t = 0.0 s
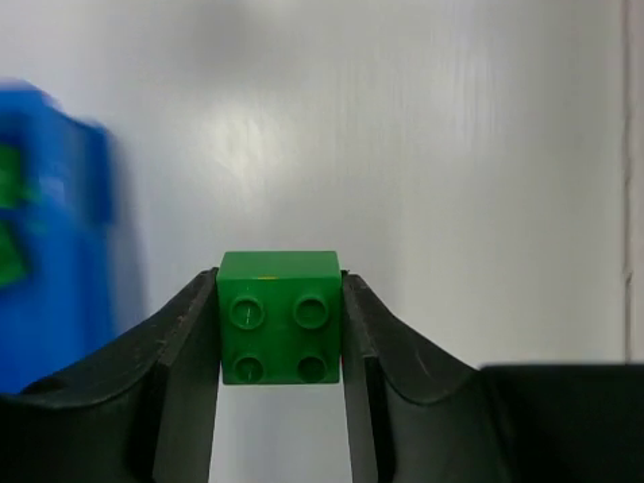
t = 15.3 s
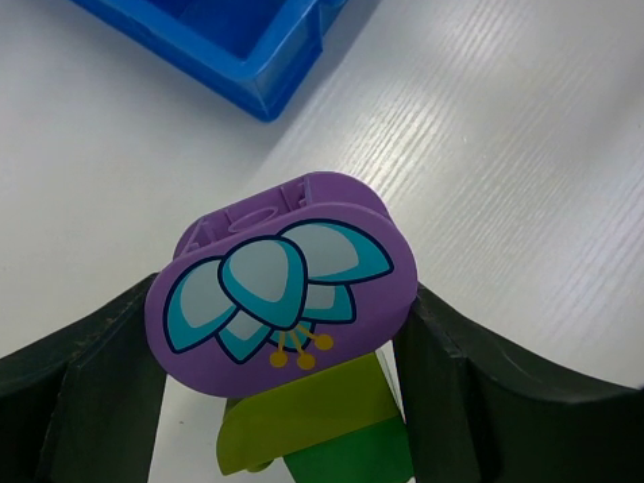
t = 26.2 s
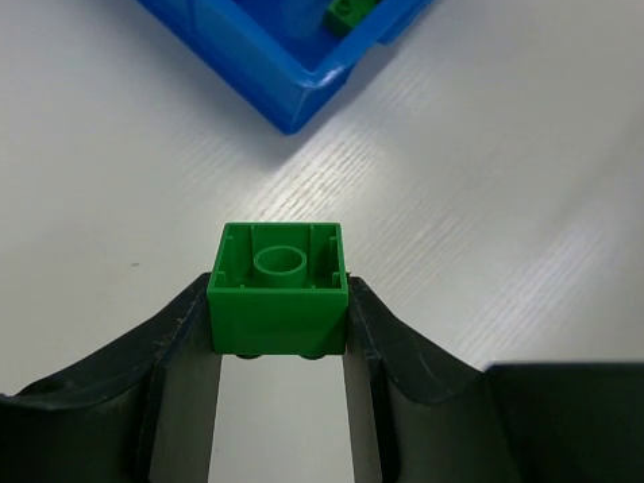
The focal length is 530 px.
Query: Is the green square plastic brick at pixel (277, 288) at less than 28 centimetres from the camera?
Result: yes
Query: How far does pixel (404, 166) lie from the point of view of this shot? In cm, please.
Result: 34.1 centimetres
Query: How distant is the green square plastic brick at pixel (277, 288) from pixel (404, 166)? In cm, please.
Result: 22.7 centimetres
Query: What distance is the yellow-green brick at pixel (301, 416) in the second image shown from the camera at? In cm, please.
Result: 12.5 centimetres
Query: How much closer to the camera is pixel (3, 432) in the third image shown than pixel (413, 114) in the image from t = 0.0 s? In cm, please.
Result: 24.9 centimetres
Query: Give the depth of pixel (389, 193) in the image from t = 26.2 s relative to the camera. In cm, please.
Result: 33.7 centimetres
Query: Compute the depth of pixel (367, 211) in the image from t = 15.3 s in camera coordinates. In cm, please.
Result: 11.0 centimetres
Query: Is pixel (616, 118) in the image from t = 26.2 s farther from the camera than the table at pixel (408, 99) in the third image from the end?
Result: yes
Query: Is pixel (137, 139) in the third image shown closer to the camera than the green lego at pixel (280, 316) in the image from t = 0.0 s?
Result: no
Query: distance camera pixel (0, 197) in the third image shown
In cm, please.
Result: 29.5 centimetres
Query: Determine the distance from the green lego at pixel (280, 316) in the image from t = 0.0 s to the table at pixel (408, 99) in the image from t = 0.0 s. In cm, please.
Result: 20.0 centimetres
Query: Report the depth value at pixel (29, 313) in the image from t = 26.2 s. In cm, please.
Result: 29.0 centimetres
